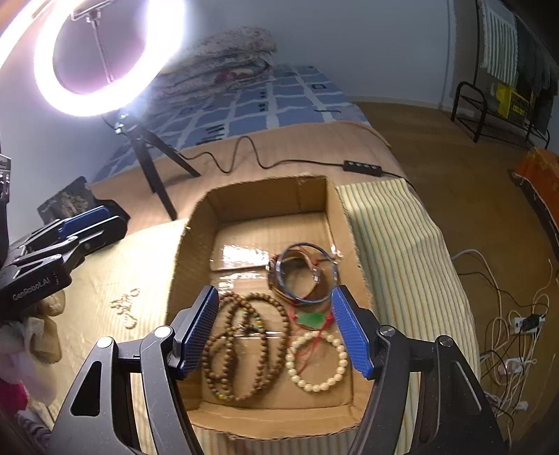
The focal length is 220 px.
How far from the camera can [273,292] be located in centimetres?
23.1

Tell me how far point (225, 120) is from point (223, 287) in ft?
1.85

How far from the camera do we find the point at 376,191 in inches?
11.77

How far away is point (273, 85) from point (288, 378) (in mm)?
1017

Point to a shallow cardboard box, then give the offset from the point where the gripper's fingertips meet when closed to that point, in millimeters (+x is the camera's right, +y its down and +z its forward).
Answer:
(196, 224), offset (-97, -46, 120)

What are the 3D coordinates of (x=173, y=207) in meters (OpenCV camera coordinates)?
(-0.179, -0.044, 0.351)

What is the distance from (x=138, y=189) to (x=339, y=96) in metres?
0.70

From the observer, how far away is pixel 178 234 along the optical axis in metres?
0.31

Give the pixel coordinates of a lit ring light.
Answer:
(105, 56)

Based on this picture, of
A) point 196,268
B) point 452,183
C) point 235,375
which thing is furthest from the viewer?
point 452,183

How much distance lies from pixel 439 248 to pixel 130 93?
0.48 meters

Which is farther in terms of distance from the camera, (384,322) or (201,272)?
(201,272)

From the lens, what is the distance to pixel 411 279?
0.21 meters

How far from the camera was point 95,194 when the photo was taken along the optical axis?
0.51 m

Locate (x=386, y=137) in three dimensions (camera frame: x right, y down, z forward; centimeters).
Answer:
(61.4, -52.5, 98.3)

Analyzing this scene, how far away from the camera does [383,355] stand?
64 mm

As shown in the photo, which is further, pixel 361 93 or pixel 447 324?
pixel 361 93

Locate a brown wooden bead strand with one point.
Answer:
[245, 347]

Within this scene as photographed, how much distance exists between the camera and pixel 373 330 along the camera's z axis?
7.5 cm

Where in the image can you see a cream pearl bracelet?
[316, 361]

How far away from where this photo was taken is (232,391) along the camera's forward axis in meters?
0.17
